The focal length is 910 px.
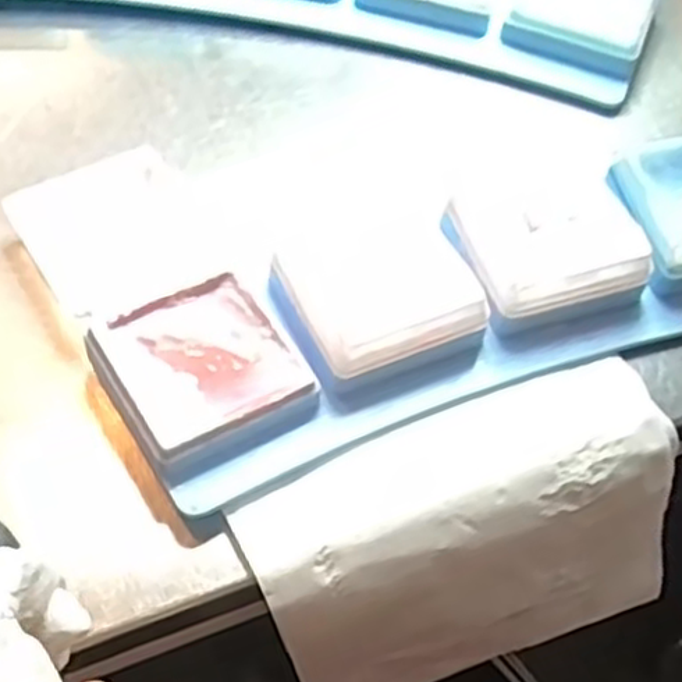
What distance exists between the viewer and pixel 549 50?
290mm

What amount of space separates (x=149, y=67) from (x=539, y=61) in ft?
0.380

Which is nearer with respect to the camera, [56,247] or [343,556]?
[343,556]

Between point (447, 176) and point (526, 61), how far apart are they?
5.8 centimetres

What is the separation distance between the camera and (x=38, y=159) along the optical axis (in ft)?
0.867

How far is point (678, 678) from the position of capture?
989 millimetres

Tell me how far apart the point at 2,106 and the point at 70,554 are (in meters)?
0.141

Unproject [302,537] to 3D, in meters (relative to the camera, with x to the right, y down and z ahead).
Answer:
(-0.009, 0.044, 0.200)

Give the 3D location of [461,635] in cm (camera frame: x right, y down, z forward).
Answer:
(3.2, 7.8, 23.1)

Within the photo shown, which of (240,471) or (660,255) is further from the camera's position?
(660,255)

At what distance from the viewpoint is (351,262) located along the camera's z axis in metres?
0.231

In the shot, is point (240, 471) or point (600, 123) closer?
point (240, 471)

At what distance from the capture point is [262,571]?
0.195 meters

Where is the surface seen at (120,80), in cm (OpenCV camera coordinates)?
(-6.4, -7.3, 28.4)

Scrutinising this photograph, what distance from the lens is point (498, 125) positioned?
279mm

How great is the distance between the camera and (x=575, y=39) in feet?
0.943

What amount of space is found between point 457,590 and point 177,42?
0.605 feet

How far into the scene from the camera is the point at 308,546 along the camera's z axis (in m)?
0.199

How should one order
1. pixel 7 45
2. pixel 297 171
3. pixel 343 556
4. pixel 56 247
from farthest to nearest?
1. pixel 7 45
2. pixel 297 171
3. pixel 56 247
4. pixel 343 556

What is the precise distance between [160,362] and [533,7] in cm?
16.3

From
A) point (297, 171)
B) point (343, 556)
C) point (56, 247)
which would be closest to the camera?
point (343, 556)

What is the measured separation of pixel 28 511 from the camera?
0.201 metres

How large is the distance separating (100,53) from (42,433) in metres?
0.130
